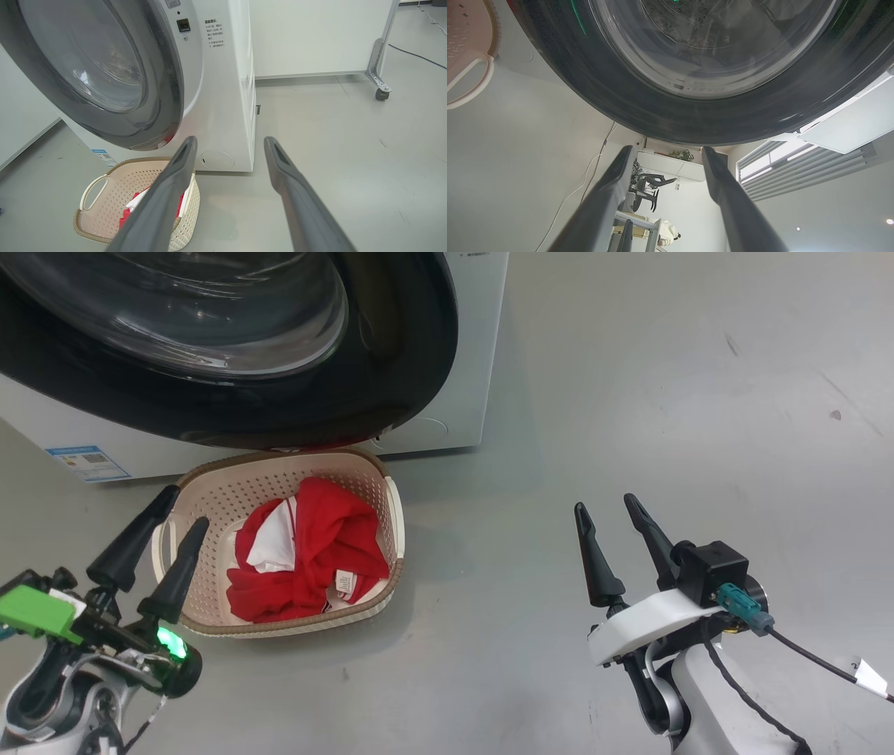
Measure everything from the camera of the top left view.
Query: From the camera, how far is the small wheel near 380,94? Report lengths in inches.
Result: Estimated at 29.1 inches.
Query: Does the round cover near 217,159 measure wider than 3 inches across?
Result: yes
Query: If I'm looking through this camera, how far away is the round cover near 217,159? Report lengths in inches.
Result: Close to 21.2 inches.
